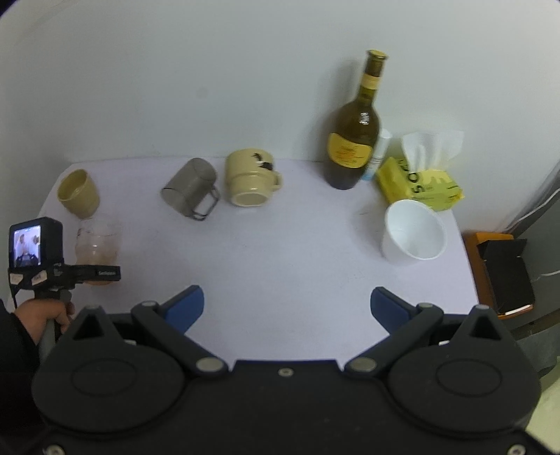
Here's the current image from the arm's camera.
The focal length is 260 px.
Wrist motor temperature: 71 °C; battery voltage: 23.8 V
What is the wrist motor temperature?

The wrist motor temperature is 71 °C.

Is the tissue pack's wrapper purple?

No, the tissue pack's wrapper is yellow-green.

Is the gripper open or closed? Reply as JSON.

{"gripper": "open"}

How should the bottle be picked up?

Grip it firmly around the body and keep it upright, since it may be glass and could break if dropped.

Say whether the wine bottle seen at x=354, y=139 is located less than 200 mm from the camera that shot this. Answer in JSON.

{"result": false}

